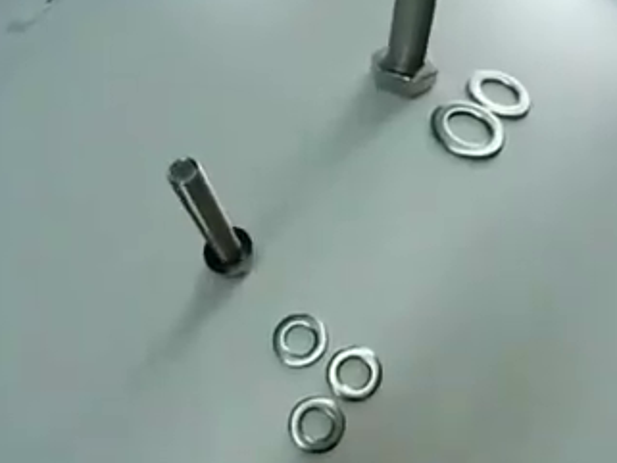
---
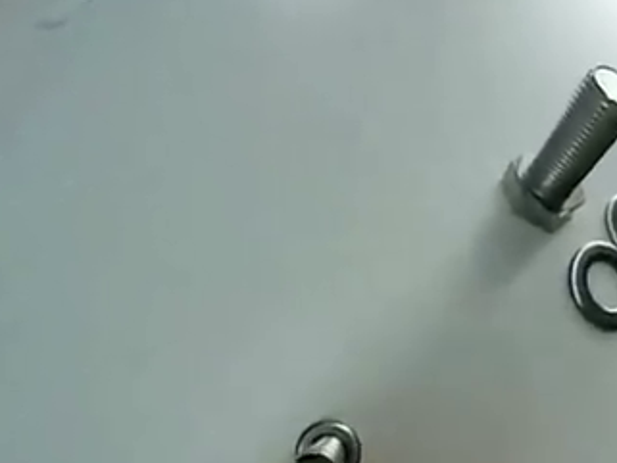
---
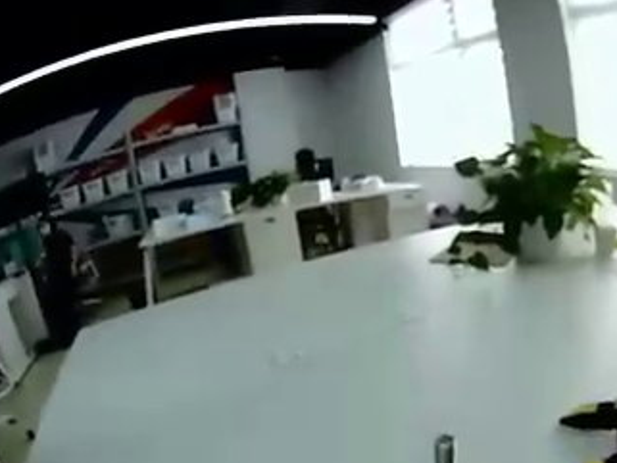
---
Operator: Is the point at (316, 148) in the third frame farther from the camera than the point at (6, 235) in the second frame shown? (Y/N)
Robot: Y
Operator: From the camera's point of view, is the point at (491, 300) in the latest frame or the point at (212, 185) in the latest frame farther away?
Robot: the point at (212, 185) in the latest frame
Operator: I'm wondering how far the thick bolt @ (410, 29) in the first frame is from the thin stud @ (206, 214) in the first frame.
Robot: 11.8cm
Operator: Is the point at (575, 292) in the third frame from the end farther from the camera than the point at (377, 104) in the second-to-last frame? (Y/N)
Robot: N
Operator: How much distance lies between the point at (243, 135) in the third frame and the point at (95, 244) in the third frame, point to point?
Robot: 224.4cm
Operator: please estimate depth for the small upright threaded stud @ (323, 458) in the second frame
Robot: 6.0cm
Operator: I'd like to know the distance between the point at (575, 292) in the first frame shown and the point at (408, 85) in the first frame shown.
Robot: 11.9cm
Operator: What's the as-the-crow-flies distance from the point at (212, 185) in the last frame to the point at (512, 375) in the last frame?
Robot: 480.9cm
